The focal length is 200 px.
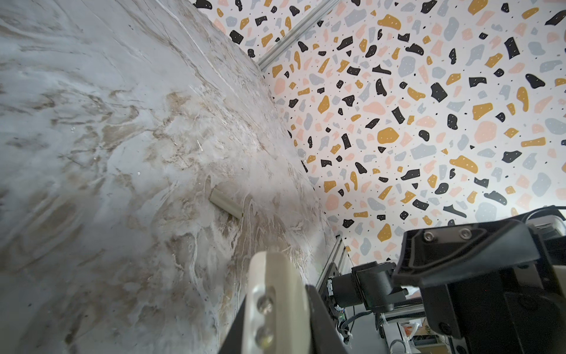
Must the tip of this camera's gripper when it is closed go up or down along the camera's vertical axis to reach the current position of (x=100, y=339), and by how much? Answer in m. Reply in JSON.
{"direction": "down", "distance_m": 0.050}

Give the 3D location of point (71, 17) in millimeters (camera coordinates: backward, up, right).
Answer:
(-217, 171, -226)

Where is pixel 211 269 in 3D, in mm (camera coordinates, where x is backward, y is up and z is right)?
(-236, -92, -81)

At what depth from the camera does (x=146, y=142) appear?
0.232 metres

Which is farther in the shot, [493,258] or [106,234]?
[106,234]

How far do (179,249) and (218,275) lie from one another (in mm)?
58

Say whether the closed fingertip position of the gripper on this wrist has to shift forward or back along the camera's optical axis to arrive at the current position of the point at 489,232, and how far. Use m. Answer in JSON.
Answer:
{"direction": "forward", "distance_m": 0.024}

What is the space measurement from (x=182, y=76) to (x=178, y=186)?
0.674 ft

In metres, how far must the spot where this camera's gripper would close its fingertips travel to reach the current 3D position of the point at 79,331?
0.144

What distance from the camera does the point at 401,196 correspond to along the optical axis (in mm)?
695

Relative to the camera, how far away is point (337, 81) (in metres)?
0.745

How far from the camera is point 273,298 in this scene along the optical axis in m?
0.062

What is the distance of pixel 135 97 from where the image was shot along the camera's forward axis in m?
0.245

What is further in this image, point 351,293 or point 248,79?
point 248,79

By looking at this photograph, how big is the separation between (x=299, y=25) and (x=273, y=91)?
236 millimetres

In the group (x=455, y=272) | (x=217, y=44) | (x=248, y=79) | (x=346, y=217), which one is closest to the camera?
(x=455, y=272)

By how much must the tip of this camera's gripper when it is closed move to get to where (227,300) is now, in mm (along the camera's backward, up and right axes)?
(-145, -77, -61)

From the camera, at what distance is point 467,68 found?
60.7 cm

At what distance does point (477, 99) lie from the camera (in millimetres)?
606

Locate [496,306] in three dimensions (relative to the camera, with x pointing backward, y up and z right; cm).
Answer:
(-13.0, -7.4, 14.3)

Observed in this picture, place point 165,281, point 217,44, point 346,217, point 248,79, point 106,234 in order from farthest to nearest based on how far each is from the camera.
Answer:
point 346,217 → point 248,79 → point 217,44 → point 165,281 → point 106,234

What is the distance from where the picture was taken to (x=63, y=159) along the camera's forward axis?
6.37 inches

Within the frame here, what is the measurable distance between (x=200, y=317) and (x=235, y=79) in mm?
512

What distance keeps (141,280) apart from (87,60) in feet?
0.730

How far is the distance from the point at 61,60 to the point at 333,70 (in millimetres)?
751

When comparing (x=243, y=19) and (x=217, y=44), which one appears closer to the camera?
(x=217, y=44)

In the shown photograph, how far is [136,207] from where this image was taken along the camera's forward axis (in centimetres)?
19.4
